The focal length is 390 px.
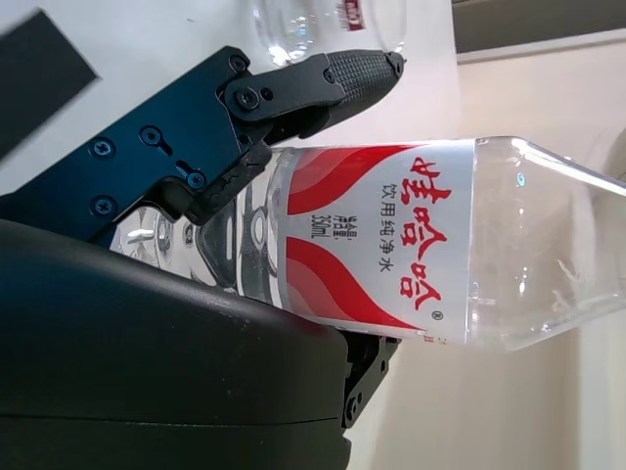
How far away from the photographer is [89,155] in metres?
0.07

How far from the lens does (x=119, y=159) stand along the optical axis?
70 mm

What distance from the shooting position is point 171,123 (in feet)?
0.25

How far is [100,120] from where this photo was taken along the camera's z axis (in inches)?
6.82

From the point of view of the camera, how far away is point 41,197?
6.4 cm

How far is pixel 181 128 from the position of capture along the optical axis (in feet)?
0.25

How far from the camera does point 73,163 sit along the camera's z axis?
0.07 m

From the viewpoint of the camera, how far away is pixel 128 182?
0.07 m
